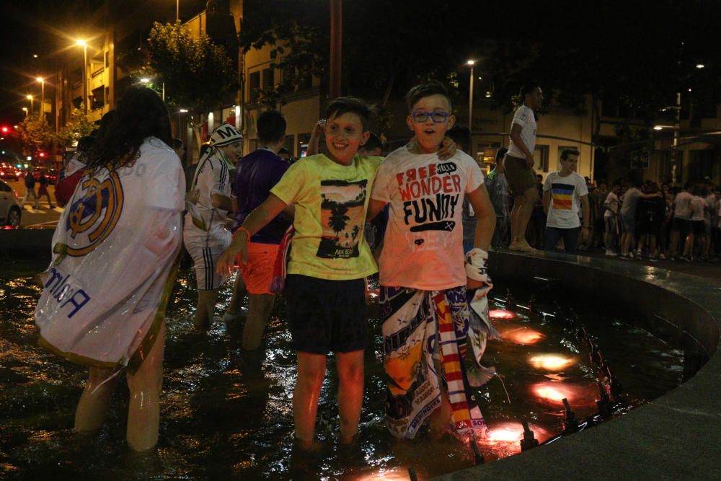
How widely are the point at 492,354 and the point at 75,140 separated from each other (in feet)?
209

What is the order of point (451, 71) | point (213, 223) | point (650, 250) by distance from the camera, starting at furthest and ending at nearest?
point (451, 71) > point (650, 250) > point (213, 223)

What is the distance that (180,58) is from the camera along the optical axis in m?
43.2

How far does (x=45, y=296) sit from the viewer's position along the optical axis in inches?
136

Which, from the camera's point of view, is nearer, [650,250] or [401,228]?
[401,228]

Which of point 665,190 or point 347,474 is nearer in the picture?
point 347,474

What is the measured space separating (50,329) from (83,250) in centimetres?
38

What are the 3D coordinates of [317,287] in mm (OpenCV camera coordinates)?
(-211, 230, 3637)

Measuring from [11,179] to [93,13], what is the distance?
1005 inches

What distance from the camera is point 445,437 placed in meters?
4.03

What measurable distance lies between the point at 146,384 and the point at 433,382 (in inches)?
57.2

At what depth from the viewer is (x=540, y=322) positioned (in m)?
7.89

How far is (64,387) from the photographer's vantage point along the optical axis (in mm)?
5055

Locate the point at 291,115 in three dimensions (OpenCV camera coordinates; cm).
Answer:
(-381, -695, 4097)

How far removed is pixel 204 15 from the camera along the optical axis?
156ft

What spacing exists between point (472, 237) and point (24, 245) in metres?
9.36

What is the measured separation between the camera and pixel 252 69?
44125 millimetres

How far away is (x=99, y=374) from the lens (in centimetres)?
376

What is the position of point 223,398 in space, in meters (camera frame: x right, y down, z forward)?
(-0.89, 1.03, 4.84)

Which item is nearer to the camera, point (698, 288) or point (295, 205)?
point (295, 205)

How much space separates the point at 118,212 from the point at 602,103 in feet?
143

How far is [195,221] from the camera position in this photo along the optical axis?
4012mm

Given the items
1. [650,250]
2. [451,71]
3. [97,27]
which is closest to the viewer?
[650,250]
